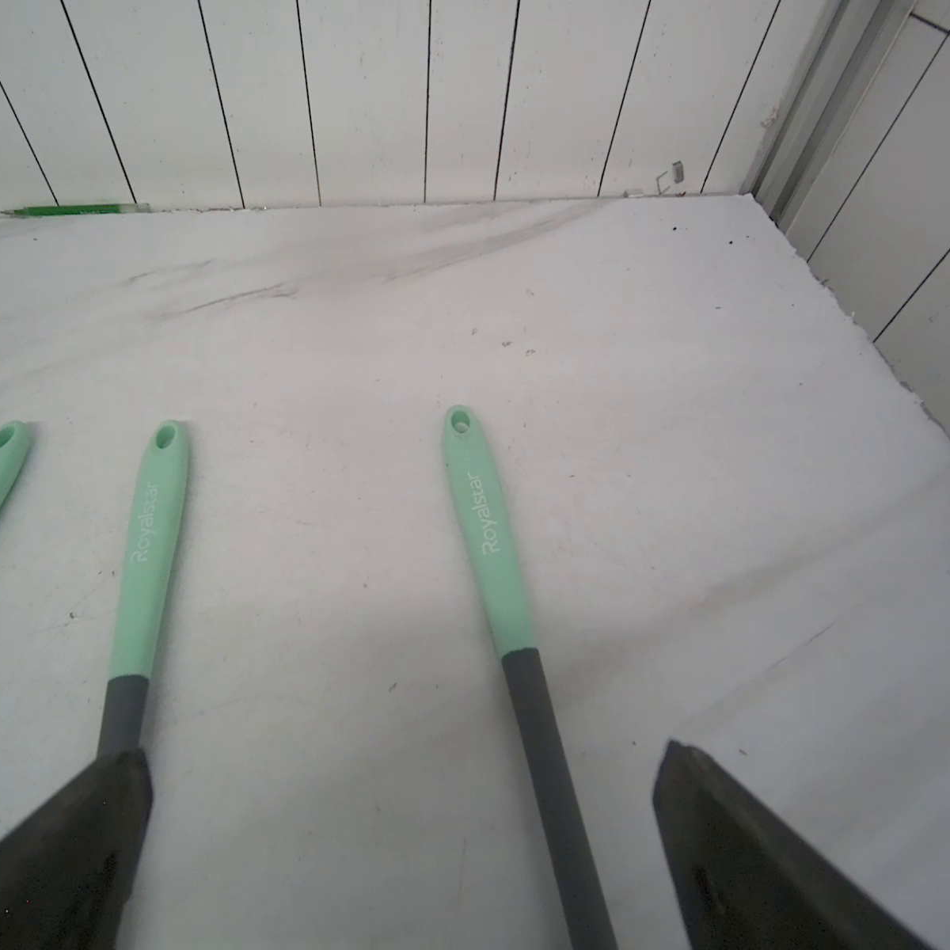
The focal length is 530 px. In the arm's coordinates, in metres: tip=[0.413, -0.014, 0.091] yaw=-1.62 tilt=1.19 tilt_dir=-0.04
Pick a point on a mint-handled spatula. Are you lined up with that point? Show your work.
Mint-handled spatula: at (491, 527)
Where the gripper would land, going straight down: (401, 849)
Offset right in the image ≈ 0.032 m
Offset up in the image ≈ 0.095 m
Image right, in the arm's axes = (cos(yaw), sin(yaw)) = (cos(-1.62), sin(-1.62)) = (-0.049, -0.999)
Image up, in the arm's axes = (-sin(yaw), cos(yaw)) = (0.999, -0.049)
Move = offset right × image right + offset up × image up = 0.032 × (-0.049, -0.999) + 0.095 × (0.999, -0.049) = (0.093, -0.037) m
Goal = tip + move = (0.413, -0.014) + (0.093, -0.037) = (0.506, -0.051) m
Distance to move = √(0.093² + (-0.037)²) = 0.100 m
Lined up (within 0.02 m)? 0.100 ≥ 0.02, so no
